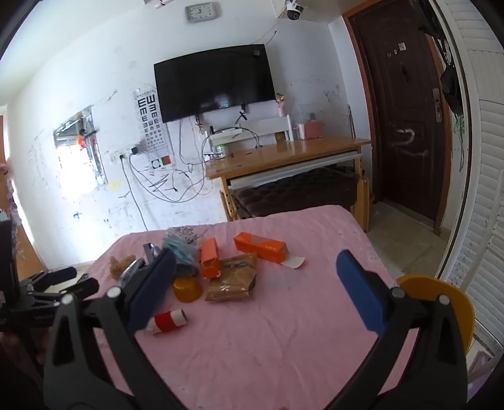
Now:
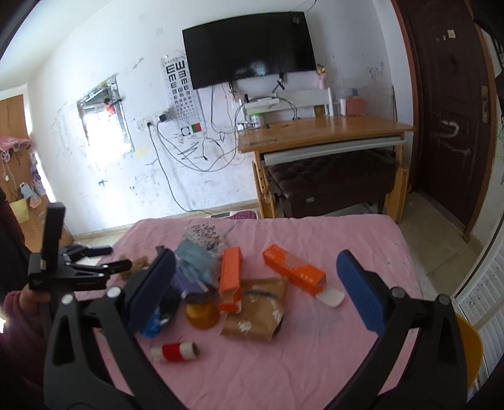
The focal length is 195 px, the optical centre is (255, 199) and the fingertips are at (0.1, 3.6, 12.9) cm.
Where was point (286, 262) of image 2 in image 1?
[253, 241]
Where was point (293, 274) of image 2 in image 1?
[259, 247]
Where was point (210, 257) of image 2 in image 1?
[191, 247]
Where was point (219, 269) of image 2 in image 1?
[199, 256]
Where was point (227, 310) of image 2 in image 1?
[209, 276]
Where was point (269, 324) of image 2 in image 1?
[244, 281]
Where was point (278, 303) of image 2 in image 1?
[250, 267]
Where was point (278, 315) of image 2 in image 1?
[251, 273]
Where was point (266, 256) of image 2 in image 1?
[236, 240]
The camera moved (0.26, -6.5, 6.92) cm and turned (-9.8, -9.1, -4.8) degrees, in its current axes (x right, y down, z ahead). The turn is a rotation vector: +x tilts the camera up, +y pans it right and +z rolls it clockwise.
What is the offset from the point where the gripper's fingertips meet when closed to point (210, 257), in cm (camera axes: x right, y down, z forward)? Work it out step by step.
Match in image 1: (191, 247)
Lens distortion: small
With the camera's turn undone = (191, 247) rotated by (9.8, 9.1, 4.8) degrees = (223, 208)
Parallax in y = 208 - 257 = -49 px
Pixels from centre = 208 - 199 = 9 px
Depth = (focal length * move down - pixels from centre * move ahead) / parallax = (195 * (-6.5) - 9 * 6.92) / (-49) = (-1267.5 - 62.28) / (-49) = -1329.78 / (-49) = 27.1 cm
Right of the camera ≈ -6.5 cm
Down from the camera ≈ 8.6 cm
From the fingertips = (right, down, depth) - fingertips = (-6.5, 8.6, 27.1) - (0.1, 3.6, 12.9) = (-6.6, 5.0, 14.2) cm
Would closing now pinch that exact spot? no
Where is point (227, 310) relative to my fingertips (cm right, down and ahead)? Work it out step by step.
Match in image 1: (209, 276)
Lens distortion: too large to triangulate
Estimated depth ≈ 18.0 cm
Right of the camera ≈ -2.9 cm
Down from the camera ≈ 11.7 cm
From the fingertips = (right, down, depth) - fingertips = (-2.9, 11.7, 18.0) - (0.1, 3.6, 12.9) = (-3.0, 8.1, 5.1) cm
Would closing now pinch that exact spot? no
